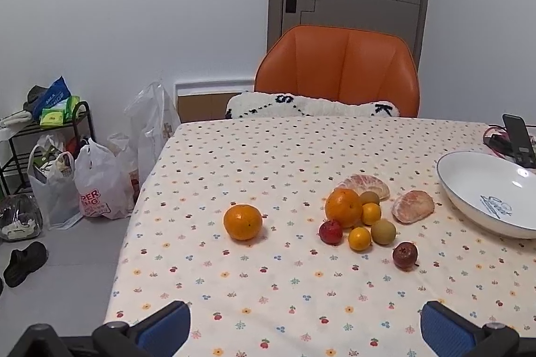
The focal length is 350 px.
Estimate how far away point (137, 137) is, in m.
1.556
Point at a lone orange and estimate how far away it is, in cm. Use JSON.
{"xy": [242, 221], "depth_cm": 34.4}
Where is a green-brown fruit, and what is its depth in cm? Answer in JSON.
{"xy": [383, 231], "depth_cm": 36.1}
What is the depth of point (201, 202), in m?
0.414
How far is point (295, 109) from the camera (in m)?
0.903
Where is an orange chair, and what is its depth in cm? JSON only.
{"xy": [337, 69], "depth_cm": 97.2}
